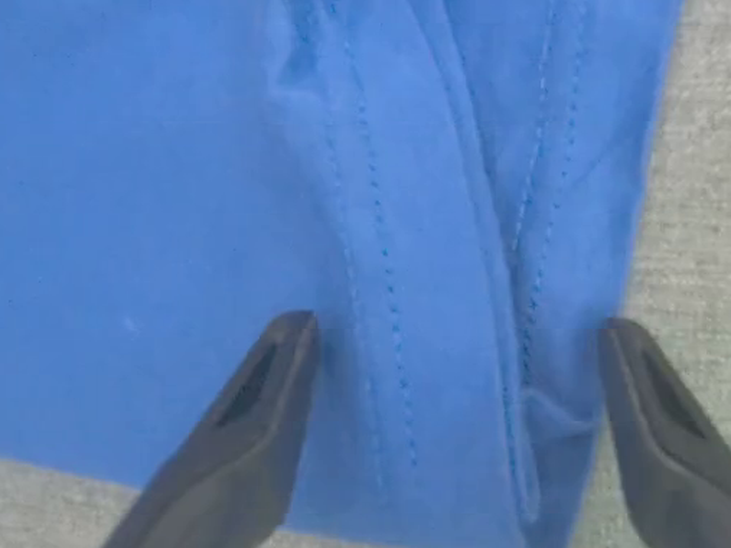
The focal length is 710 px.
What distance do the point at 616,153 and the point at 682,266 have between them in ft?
0.058

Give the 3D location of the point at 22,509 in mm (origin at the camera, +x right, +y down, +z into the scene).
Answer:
(-65, 45, 141)

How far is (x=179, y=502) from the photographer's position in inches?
2.94

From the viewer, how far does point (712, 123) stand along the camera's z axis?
91 millimetres

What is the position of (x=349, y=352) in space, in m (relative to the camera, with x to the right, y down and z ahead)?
(-0.002, 0.012, 0.110)

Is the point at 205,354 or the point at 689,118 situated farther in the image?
the point at 205,354

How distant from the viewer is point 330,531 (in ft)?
0.372

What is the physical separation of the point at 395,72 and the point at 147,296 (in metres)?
0.060

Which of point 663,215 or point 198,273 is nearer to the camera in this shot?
point 663,215

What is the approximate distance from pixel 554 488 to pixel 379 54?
0.069m

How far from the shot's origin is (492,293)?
0.100 m

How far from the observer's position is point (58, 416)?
13.8cm

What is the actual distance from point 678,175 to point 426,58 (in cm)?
4.0

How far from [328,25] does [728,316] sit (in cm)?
7.2

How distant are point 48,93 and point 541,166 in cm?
9.3

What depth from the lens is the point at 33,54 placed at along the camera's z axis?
13.6cm

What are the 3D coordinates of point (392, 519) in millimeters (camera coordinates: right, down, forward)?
(5, 38, 108)

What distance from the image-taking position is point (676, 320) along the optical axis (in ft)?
0.304

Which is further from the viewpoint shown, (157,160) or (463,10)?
(157,160)

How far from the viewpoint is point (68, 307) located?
5.37 inches

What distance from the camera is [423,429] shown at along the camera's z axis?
104 mm
